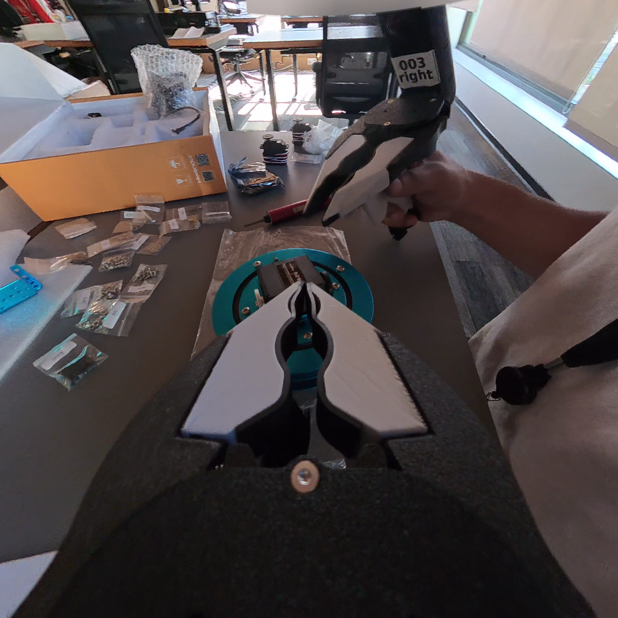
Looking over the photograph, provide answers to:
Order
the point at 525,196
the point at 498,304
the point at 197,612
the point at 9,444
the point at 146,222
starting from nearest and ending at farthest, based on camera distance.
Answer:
the point at 197,612 < the point at 9,444 < the point at 525,196 < the point at 146,222 < the point at 498,304

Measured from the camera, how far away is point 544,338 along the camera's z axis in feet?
0.697

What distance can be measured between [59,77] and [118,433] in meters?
3.355

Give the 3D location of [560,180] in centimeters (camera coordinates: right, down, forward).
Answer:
(164.4, -83.9, 169.2)

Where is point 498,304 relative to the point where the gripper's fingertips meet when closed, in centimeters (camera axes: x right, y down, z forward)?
(91.3, -1.0, 109.7)

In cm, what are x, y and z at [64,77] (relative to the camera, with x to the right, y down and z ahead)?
(-204.9, -193.9, 217.4)

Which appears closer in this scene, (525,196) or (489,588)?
(489,588)

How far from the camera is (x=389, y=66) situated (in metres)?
1.727

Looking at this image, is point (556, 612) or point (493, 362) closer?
point (556, 612)

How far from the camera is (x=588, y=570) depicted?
0.138 metres

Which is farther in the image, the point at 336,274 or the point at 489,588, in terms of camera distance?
the point at 336,274

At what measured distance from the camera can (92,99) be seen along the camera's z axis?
1.801ft

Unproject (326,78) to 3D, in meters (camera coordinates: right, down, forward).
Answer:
(0.122, -1.629, 1.834)

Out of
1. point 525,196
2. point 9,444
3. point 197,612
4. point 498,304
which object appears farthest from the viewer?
point 498,304

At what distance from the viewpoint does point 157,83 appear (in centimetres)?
49.6

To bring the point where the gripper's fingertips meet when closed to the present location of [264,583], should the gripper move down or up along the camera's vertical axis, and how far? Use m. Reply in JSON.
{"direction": "down", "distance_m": 0.056}

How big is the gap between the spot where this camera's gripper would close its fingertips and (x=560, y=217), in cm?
32.2

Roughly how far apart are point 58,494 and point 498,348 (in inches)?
15.00

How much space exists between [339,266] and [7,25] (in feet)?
15.412

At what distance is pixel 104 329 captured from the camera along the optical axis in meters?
0.273

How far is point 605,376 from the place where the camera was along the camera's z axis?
0.157 m

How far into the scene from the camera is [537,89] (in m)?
2.116

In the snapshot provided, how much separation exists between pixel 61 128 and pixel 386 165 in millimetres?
633

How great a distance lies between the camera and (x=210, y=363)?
8.3 centimetres

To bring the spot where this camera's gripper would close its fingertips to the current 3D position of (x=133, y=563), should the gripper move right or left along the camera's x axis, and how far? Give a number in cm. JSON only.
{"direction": "left", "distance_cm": 2.8}

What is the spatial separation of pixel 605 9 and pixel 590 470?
2891 mm

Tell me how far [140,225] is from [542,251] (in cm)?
53.6
